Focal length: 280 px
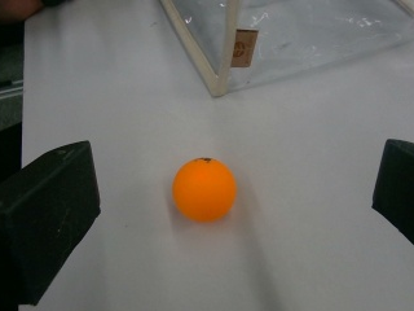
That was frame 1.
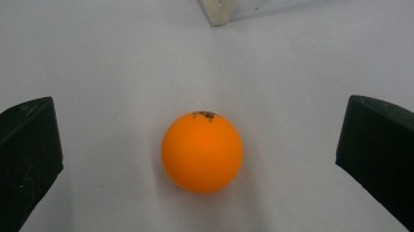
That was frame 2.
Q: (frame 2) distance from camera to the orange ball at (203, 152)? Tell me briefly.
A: About 0.13 m.
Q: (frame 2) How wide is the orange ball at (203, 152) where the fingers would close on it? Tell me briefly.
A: Close to 0.04 m.
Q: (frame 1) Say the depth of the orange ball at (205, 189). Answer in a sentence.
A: Its depth is about 0.17 m.
